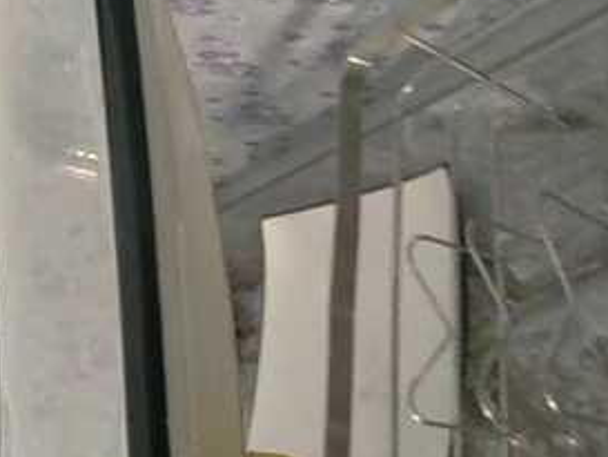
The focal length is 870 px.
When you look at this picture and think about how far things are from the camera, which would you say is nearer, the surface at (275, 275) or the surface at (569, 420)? surface at (569, 420)
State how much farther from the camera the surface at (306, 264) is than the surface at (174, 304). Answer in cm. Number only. 56.2
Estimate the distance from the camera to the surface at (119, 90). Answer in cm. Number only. 6.5
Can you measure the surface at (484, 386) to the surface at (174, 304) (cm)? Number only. 42.6
